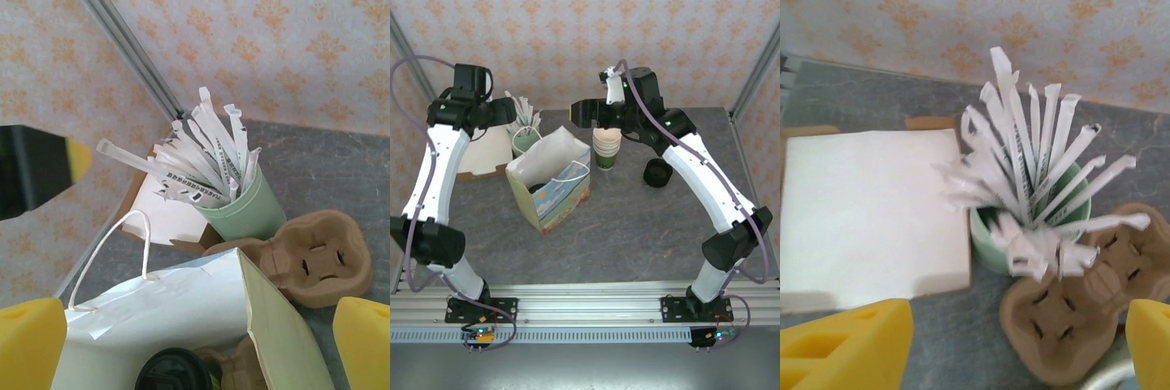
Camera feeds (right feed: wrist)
Relative to my fingers, the brown pulp carrier at column 1084, row 300 is on my right.
Ignoring sideways offset, the brown pulp carrier at column 1084, row 300 is ahead of the fingertips along the gripper's axis by 18.7 cm.
